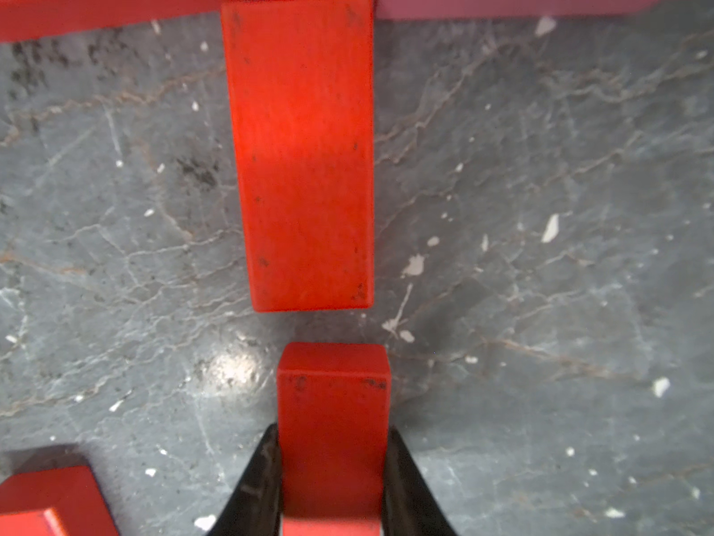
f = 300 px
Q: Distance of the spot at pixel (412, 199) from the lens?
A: 3.2 in.
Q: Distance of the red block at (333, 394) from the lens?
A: 3.1 in.
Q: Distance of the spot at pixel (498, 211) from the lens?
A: 3.3 in.
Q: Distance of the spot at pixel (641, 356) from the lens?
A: 3.9 in.
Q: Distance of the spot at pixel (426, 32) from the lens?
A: 2.9 in.
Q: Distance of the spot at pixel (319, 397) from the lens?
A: 3.1 in.
